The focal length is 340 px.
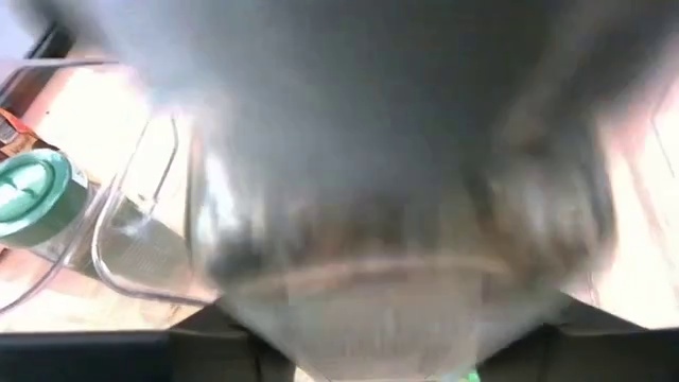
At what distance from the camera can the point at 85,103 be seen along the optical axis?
341mm

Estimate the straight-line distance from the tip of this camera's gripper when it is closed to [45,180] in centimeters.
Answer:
14.7

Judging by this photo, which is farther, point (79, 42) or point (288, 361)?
point (79, 42)

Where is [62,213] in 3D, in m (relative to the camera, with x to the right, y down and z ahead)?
(-0.123, 0.009, 0.149)

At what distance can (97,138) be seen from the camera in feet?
1.031

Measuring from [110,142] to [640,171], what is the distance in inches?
16.70

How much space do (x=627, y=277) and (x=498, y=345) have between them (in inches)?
7.31

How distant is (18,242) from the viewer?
5.63 inches

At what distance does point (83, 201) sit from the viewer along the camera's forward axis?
0.517ft

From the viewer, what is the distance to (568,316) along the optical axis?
6.1 cm

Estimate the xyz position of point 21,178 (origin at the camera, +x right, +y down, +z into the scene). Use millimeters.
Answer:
(-142, -7, 150)

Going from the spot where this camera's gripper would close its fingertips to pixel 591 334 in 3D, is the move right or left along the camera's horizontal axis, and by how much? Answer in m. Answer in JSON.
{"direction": "right", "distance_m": 0.028}

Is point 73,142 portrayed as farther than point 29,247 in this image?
Yes

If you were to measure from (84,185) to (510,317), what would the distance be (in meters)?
0.182

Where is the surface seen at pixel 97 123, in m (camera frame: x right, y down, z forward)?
(-0.234, -0.067, 0.324)

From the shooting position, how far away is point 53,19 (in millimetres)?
398

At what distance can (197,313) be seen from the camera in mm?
64

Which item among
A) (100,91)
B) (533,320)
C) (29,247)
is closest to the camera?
(533,320)

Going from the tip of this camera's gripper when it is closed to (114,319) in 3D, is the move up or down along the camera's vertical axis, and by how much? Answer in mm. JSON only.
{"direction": "down", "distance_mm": 65}

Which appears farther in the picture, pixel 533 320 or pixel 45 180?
pixel 45 180

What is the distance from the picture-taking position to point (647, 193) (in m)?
0.226

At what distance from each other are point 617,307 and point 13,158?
12.71 inches

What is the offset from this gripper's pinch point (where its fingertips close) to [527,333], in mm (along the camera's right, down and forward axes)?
(25, 8, -44)

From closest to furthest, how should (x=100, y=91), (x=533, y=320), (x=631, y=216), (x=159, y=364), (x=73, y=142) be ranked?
(x=159, y=364) → (x=533, y=320) → (x=631, y=216) → (x=73, y=142) → (x=100, y=91)

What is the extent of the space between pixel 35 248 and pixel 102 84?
0.893 feet

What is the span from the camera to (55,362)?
0.036 m
